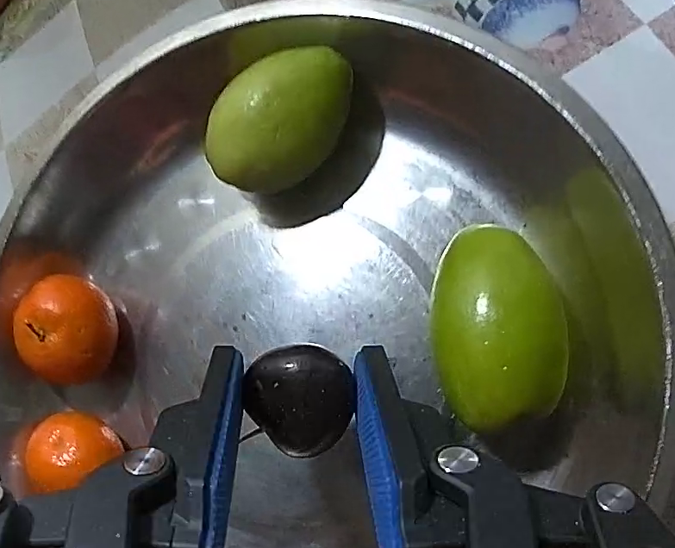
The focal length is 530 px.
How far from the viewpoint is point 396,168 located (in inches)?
6.75

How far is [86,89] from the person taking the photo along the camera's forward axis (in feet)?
0.711

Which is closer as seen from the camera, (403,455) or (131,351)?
(403,455)

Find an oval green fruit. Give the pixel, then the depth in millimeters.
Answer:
(497, 327), 124 millimeters

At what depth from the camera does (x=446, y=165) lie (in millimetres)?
167

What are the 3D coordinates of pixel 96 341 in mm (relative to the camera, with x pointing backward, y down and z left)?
(-168, 25, 82)

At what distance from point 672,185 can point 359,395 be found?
121 millimetres

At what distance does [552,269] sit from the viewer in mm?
148

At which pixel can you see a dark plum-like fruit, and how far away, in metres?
[296,402], 0.117 metres

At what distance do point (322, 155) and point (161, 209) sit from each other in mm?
70

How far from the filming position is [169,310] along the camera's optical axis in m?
0.186

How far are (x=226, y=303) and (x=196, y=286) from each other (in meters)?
0.014

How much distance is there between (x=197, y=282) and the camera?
0.185 meters

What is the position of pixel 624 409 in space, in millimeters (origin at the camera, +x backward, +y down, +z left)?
(-126, 38, -78)

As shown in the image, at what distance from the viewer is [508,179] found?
0.512 ft

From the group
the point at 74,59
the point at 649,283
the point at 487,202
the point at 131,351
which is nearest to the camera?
the point at 649,283

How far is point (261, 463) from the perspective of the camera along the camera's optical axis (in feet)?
0.549

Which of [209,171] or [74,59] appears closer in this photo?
[209,171]

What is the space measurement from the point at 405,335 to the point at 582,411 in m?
0.060
